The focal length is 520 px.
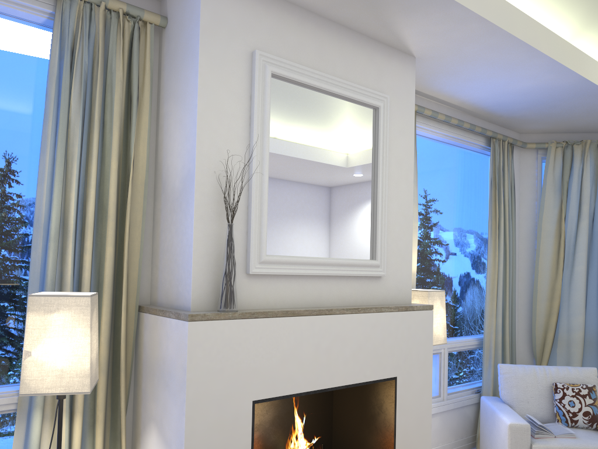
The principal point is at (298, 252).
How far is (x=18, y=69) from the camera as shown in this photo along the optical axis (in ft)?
6.71

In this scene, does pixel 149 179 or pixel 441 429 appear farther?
pixel 441 429

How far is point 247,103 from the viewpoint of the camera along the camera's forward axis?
2.17 meters

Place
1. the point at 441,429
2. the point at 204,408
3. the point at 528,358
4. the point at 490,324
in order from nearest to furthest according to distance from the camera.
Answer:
the point at 204,408
the point at 441,429
the point at 490,324
the point at 528,358

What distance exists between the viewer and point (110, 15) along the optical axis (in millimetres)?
2135

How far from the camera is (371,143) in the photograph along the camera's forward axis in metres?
2.63

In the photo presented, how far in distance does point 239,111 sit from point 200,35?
32cm

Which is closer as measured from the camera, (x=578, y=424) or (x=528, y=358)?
(x=578, y=424)

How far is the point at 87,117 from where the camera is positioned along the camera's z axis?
209 centimetres

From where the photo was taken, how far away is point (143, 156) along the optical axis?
7.26 ft

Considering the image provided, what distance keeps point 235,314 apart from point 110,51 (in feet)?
3.92

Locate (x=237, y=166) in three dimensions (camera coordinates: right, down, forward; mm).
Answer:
(-254, -355, 2136)

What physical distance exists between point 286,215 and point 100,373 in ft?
3.29

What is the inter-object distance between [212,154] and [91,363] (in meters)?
0.90

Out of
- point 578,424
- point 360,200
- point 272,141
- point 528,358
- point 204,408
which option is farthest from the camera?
point 528,358

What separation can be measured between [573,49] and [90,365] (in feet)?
10.0

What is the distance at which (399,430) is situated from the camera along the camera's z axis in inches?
103

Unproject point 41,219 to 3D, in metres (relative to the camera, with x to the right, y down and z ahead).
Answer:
(-0.99, -0.13, 1.99)

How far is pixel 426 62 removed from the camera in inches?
116

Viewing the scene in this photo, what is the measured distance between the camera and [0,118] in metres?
2.00

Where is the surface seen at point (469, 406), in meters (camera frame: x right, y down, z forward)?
(1.27, 1.15, 3.85)

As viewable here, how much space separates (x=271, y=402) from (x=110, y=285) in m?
1.07

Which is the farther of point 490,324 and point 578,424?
point 490,324
